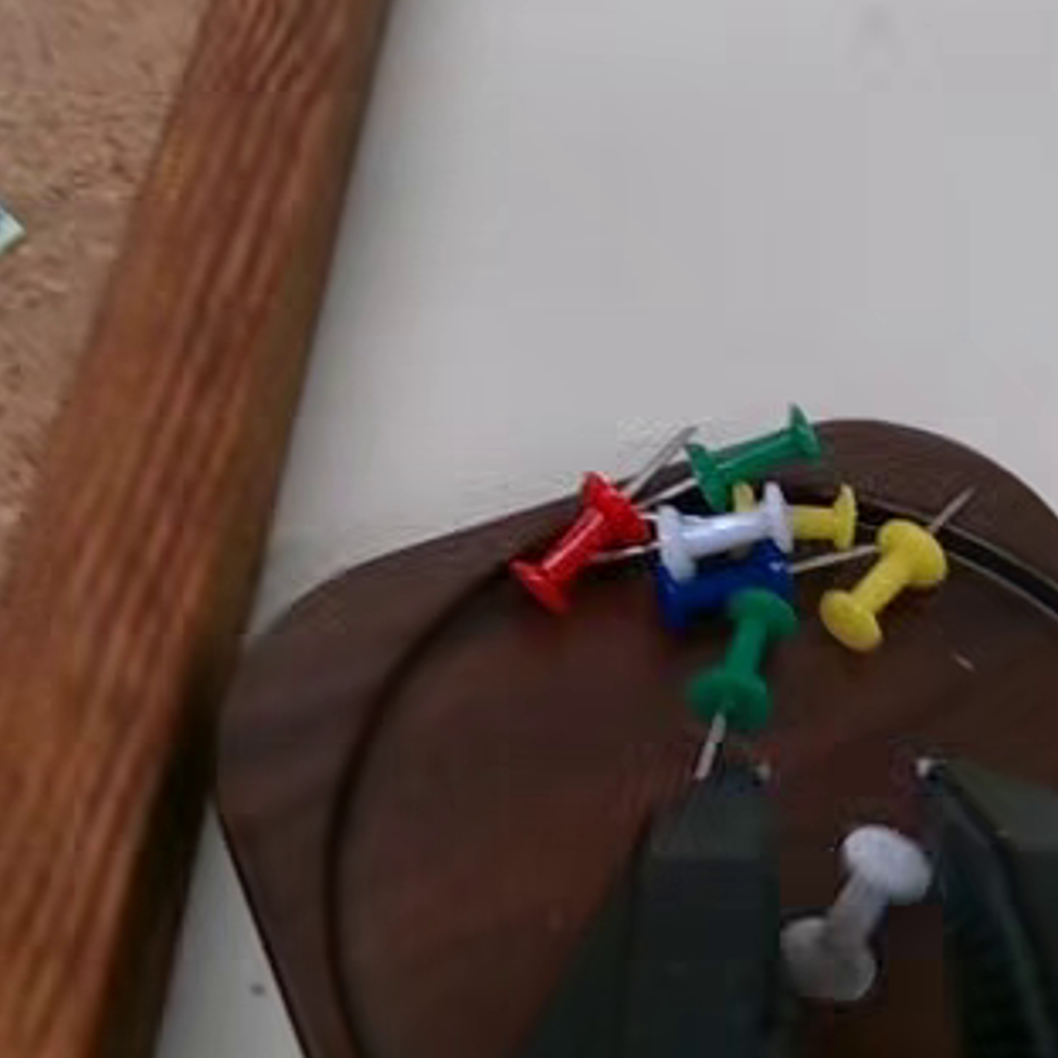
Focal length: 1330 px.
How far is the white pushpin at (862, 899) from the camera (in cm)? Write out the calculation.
Actual size ≈ 1.6 cm
Opposite edges: (807, 994), (901, 833)
Size in pixels = √((901 − 807)² + (994 − 833)²) = 186 px
Depth = focal length × actual size / size in pixels = 1330 × 1.6 / 186 = 11.4 cm
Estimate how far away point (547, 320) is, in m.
0.162
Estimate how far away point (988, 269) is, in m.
0.179
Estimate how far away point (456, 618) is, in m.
0.129
